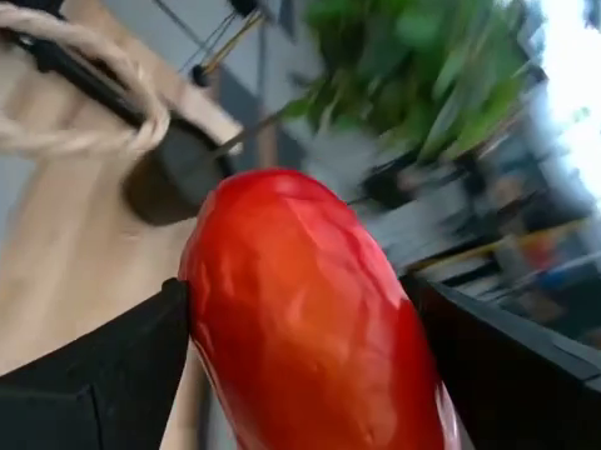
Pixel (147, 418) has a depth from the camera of seven centimetres.
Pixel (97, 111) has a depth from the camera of forty-nine centimetres.
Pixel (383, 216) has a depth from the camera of four hundred five centimetres.
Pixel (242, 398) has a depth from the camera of ten centimetres.
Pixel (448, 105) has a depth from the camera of thirty-one centimetres.
